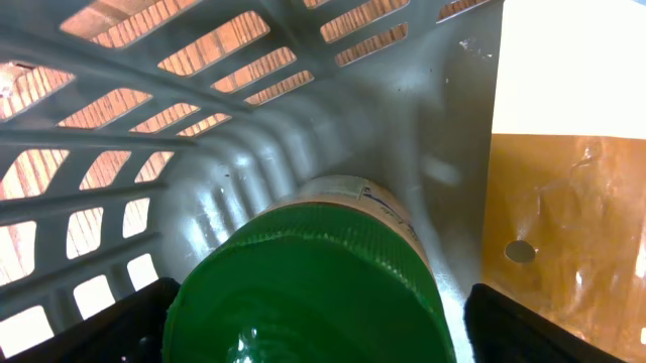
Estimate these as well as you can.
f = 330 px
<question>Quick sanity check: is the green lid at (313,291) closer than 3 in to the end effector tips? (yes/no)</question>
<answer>yes</answer>
